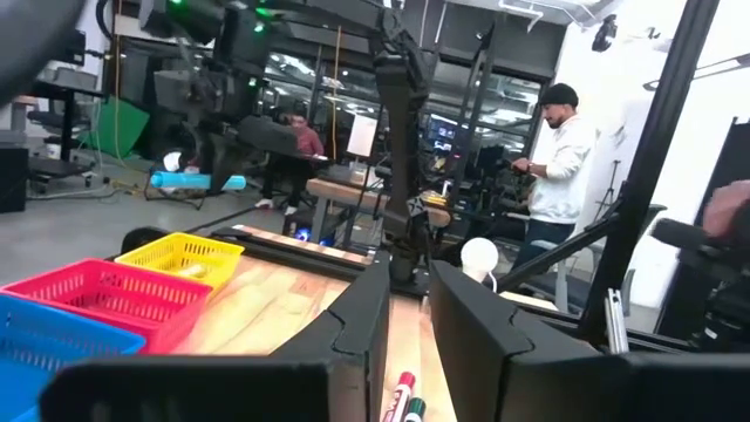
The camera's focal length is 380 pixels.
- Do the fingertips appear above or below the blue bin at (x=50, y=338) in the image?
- above
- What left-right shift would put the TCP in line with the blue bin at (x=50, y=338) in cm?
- left by 29.7 centimetres
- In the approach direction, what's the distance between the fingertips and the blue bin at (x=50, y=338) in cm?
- roughly 17.5 centimetres
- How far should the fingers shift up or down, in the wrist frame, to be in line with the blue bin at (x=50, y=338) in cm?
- down by 15.9 centimetres
